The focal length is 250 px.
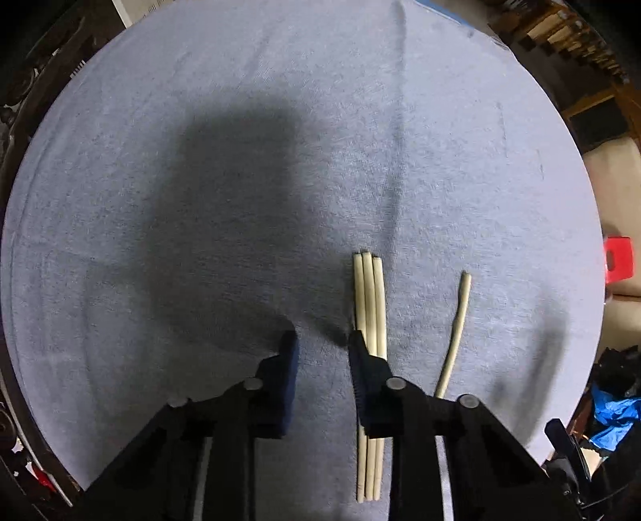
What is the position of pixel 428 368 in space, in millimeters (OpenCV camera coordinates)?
(82, 70, 164)

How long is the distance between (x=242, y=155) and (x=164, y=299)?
0.353 ft

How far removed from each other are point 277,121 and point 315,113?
0.093 feet

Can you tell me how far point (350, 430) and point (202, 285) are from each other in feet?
0.47

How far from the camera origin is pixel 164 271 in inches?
5.37

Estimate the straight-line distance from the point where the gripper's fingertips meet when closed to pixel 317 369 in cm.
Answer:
3.3

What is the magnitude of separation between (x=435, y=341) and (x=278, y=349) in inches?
4.48

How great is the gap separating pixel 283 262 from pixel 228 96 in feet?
0.45

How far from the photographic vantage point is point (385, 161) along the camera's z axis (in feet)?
0.52

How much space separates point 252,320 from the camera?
14.5 cm

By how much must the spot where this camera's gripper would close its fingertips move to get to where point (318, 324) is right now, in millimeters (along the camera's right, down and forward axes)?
(0, -4, 21)

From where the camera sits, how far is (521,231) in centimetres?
18.2

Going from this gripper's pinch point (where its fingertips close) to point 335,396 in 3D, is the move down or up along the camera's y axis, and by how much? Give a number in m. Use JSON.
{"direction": "down", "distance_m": 0.048}

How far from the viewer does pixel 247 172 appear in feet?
0.47

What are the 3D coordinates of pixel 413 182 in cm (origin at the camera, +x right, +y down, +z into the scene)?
(6.9, -6.8, 16.2)

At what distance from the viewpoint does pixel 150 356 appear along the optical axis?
13.3 cm

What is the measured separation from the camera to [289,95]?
148 mm

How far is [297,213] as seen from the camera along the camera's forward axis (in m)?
0.15

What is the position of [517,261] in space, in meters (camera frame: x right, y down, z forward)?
(0.190, -0.013, 0.180)

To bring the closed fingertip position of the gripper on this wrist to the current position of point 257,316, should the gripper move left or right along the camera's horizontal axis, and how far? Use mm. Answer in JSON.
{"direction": "left", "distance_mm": 38}

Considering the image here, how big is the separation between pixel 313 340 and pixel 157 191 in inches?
5.79

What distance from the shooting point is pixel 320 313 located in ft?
0.50
